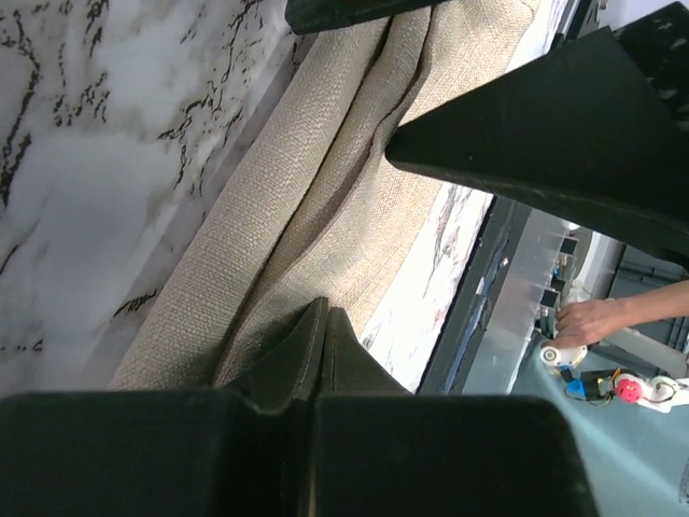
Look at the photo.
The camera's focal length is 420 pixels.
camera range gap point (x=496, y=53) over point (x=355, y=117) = 4.5 cm
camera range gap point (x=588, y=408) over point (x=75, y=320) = 83.1 cm
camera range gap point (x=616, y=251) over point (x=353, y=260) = 204.8 cm
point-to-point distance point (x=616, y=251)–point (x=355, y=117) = 250.2 cm
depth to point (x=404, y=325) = 24.5 cm
